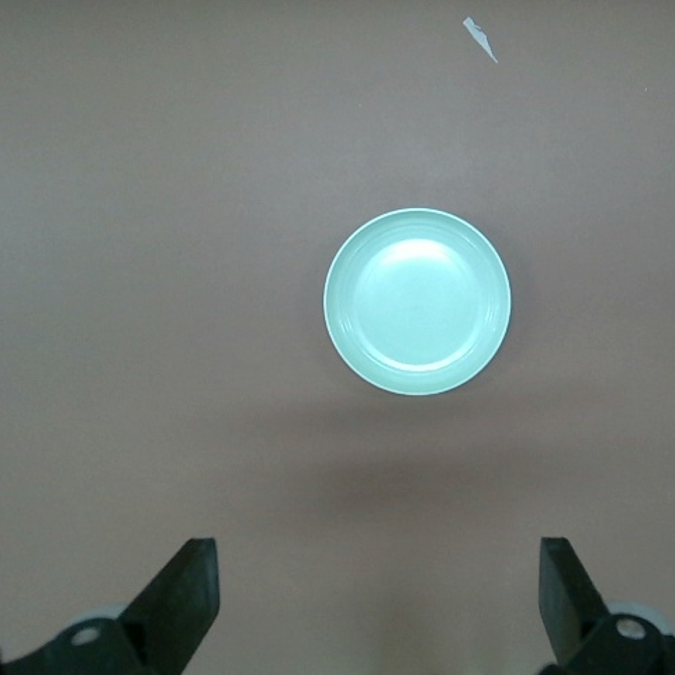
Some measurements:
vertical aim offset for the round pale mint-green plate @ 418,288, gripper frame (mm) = up 84
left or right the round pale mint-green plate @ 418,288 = right
